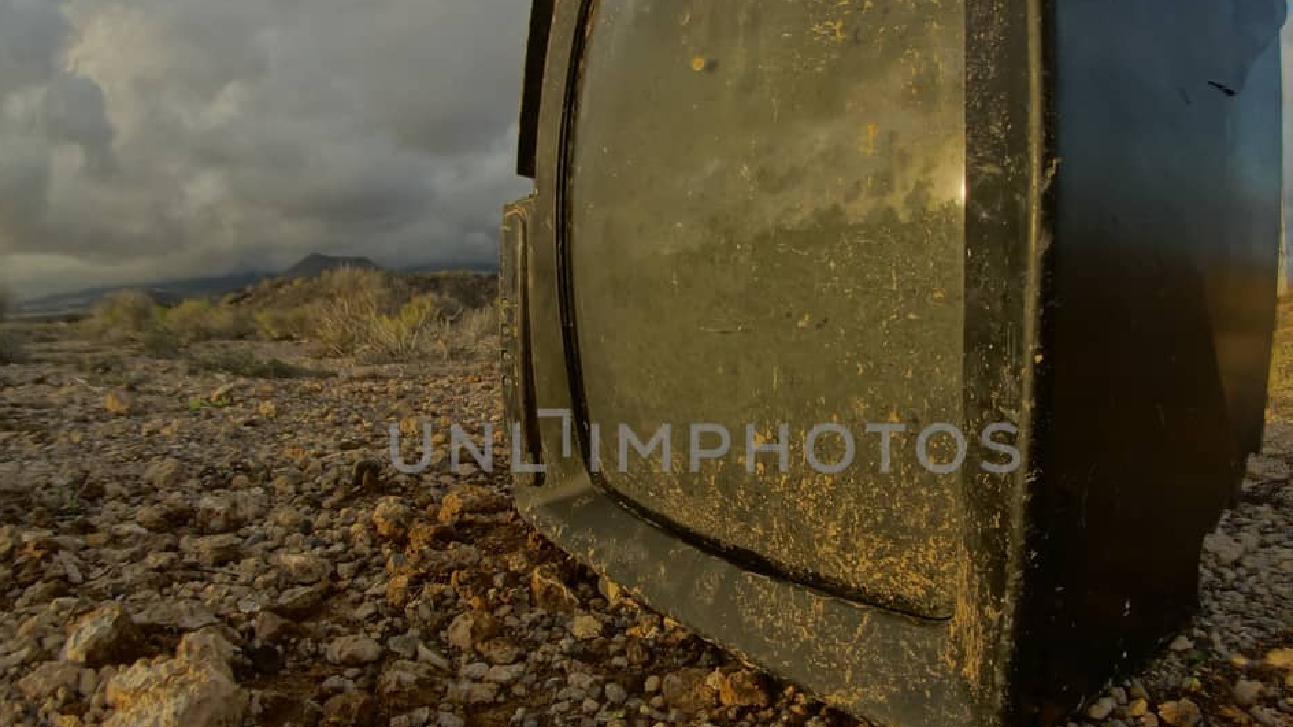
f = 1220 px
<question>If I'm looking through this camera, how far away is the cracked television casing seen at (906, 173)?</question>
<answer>20.3 inches</answer>
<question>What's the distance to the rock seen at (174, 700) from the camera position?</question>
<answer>24.8 inches</answer>
